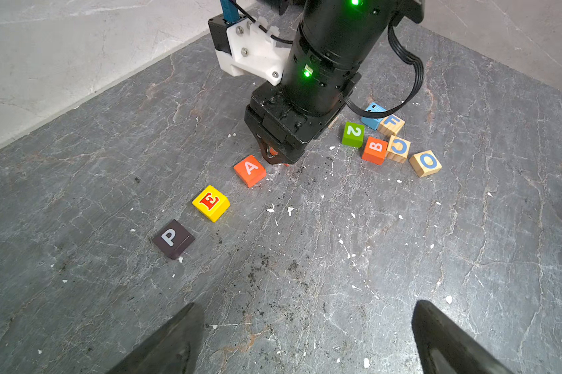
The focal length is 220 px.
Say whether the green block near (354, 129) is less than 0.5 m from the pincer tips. Yes
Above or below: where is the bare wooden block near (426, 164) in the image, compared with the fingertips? Above
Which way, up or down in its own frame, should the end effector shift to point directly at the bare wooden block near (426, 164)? Down
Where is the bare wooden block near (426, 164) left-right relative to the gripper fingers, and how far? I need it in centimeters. Right: 16.4 cm
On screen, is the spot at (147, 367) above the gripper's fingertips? No
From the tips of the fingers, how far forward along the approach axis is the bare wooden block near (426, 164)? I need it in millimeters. Approximately 232 mm
